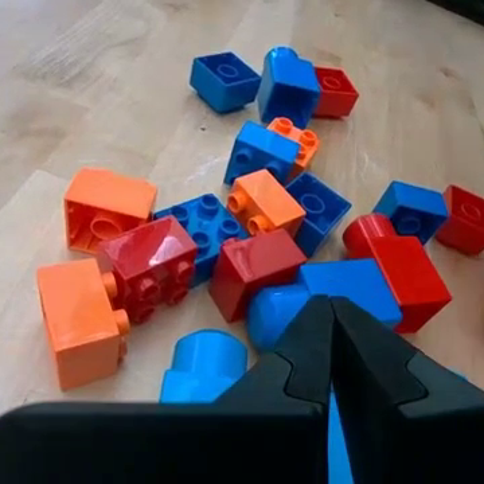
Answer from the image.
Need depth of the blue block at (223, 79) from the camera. 26.8cm
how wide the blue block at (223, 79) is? 3.9cm
